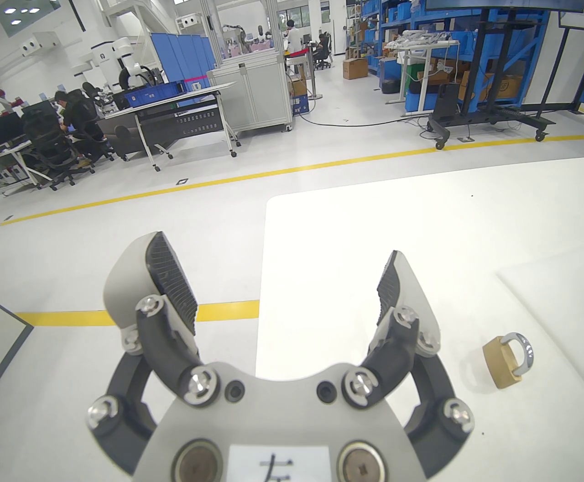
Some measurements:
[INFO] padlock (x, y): column 503, row 362
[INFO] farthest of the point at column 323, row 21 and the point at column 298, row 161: The point at column 323, row 21
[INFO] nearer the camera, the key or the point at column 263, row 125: Not in view
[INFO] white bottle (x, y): No white bottle visible
